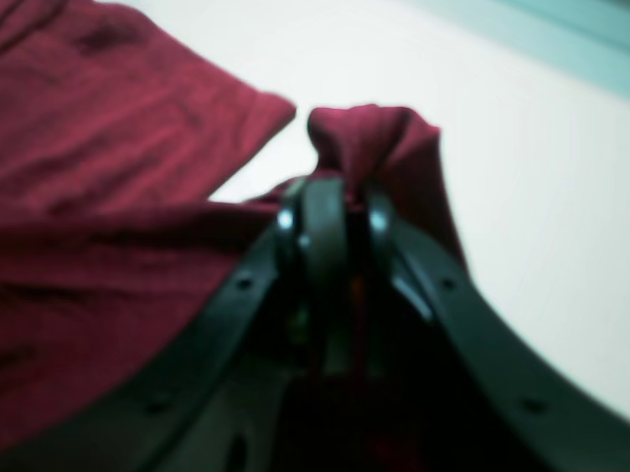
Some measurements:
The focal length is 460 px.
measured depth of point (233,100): 34 cm
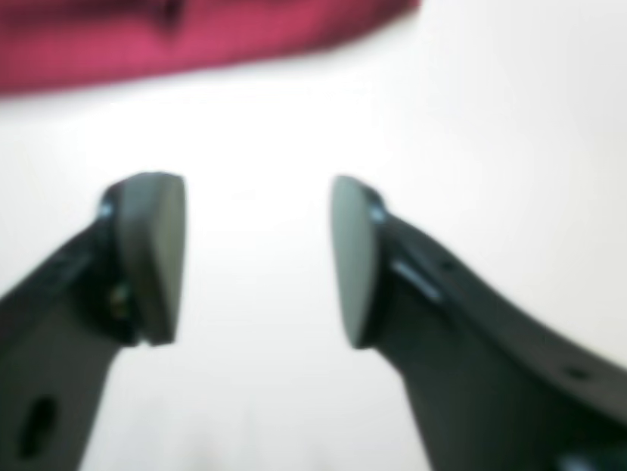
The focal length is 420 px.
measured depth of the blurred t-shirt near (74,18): 21 cm
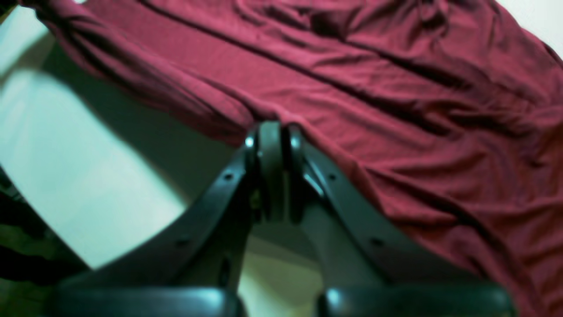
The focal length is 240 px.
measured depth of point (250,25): 30 cm
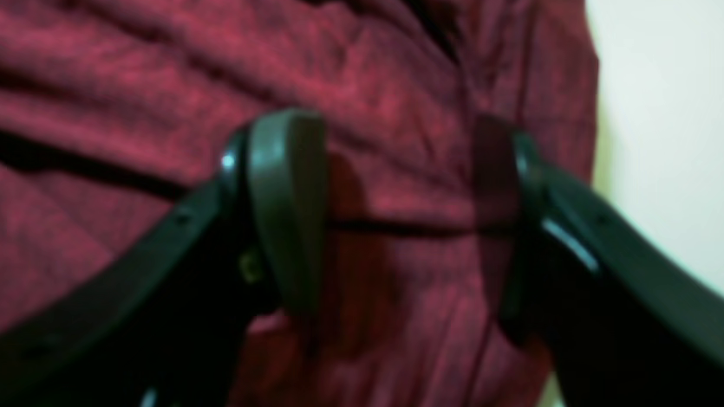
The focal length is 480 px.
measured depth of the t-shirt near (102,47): 13 cm
